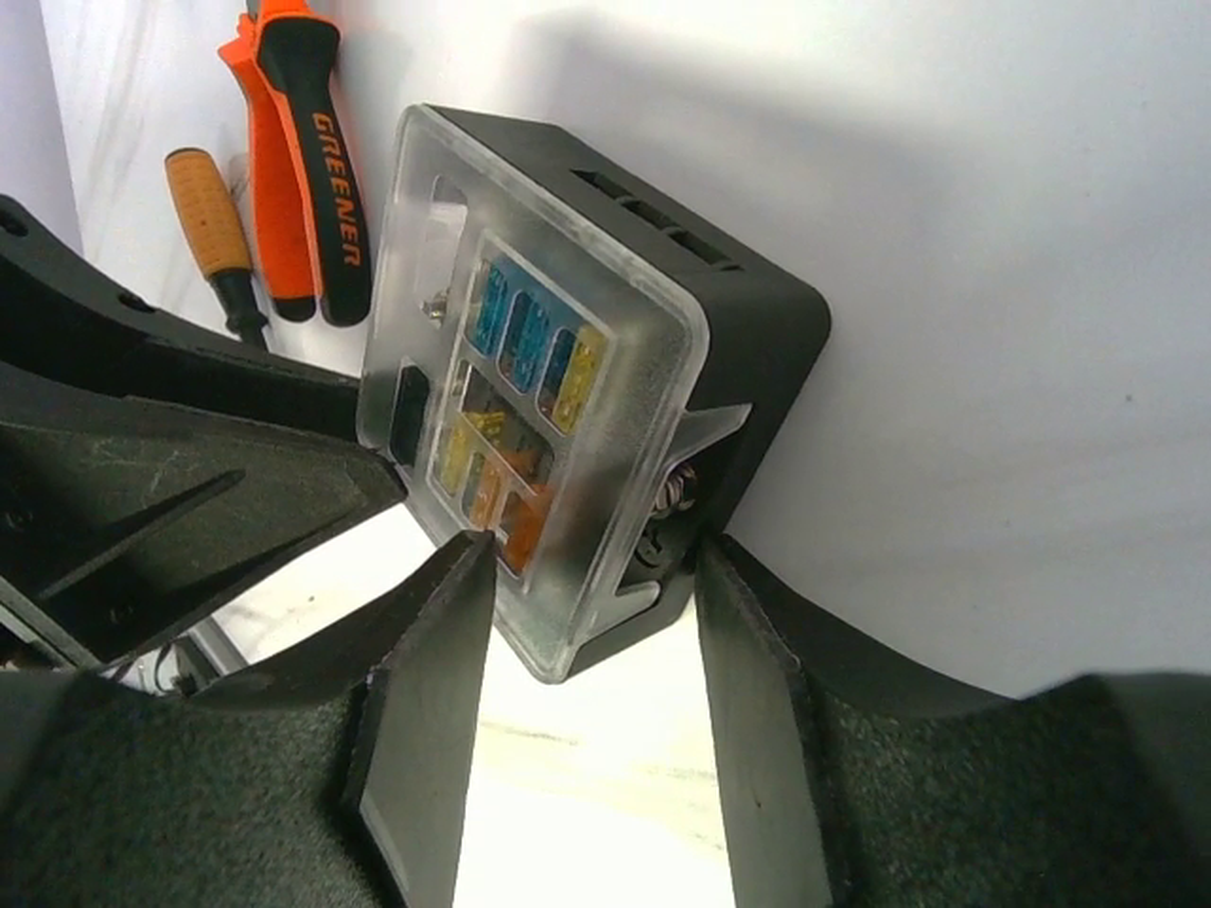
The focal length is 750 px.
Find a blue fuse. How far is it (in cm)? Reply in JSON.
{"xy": [494, 288], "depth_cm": 13.4}
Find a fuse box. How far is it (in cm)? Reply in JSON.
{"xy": [591, 364], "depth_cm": 11.8}
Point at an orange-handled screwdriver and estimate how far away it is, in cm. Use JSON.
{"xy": [209, 212], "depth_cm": 30.4}
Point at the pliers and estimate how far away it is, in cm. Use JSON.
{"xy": [309, 216], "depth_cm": 22.4}
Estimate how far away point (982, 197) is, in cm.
10.5
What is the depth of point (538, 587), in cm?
13.7
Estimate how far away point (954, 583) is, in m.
0.118
